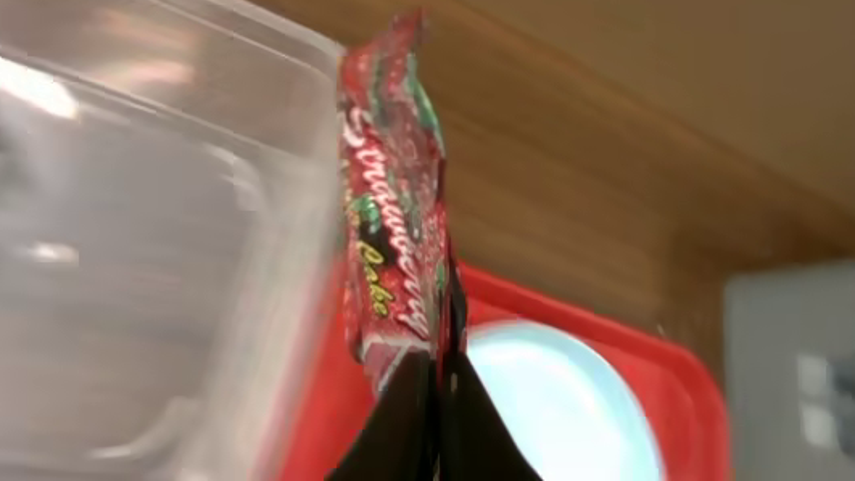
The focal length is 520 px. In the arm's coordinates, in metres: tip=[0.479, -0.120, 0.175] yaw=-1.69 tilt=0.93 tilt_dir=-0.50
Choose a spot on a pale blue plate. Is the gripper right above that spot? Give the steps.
Pale blue plate: pixel (570, 411)
Where the gripper would land: (267, 393)
Error right in the image ≈ 0.177 m
Error up in the image ≈ -0.007 m
Image right, in the arm's axes = (cos(yaw), sin(yaw)) = (cos(-1.69), sin(-1.69)) = (-0.119, -0.993)
Image up, in the arm's axes = (-sin(yaw), cos(yaw)) = (0.993, -0.119)
Move = error right × image right + error up × image up = 0.177 × (-0.119, -0.993) + (-0.007) × (0.993, -0.119) = (-0.028, -0.175) m
Goal = tip + move = (0.479, -0.120) + (-0.028, -0.175) = (0.451, -0.295) m
Distance to move = √((-0.028)² + (-0.175)²) = 0.177 m
Lined up (within 0.02 m)? 0.177 ≥ 0.02, so no
